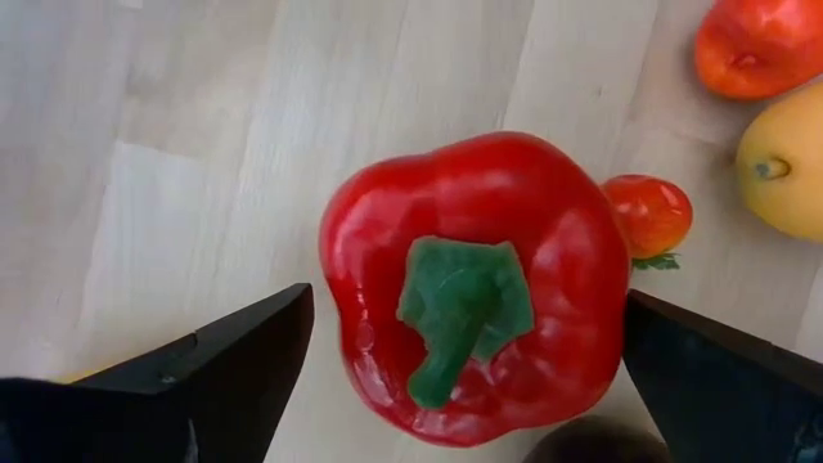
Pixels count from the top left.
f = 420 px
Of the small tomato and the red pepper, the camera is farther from the small tomato.
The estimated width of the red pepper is 6.7 cm.
